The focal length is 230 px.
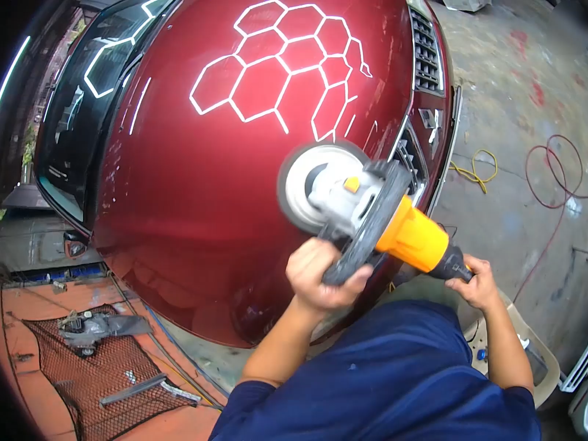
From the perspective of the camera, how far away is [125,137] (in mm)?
1283

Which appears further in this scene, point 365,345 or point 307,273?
point 365,345

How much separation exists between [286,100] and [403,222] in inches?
28.20

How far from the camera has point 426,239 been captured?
290mm

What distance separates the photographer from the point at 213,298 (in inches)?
31.17

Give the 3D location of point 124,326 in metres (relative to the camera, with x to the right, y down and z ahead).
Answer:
(-1.298, 0.765, 1.203)

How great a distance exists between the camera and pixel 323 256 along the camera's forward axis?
10.16 inches

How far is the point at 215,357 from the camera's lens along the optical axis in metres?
1.318

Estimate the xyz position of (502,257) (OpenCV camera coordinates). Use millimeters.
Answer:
(1219, 216, 899)

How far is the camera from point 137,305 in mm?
1602

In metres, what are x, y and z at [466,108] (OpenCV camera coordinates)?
(1.113, -0.765, 1.034)

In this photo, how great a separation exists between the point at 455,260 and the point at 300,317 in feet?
0.885

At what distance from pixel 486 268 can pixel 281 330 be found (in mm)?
388

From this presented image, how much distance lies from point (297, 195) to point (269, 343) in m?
0.253

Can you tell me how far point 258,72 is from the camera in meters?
0.797

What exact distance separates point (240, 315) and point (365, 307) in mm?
468

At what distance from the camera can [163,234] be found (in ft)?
3.346

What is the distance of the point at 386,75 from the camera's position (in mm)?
466

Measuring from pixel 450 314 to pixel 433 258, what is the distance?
262 mm
